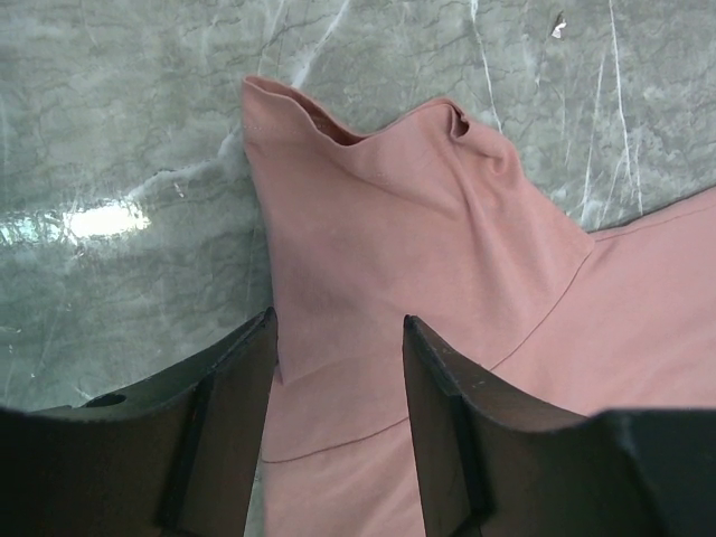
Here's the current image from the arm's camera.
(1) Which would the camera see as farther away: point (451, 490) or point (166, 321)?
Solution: Point (166, 321)
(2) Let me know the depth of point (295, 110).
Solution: About 0.181 m
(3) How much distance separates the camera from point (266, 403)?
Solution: About 0.134 m
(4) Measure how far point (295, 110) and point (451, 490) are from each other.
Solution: About 0.154 m
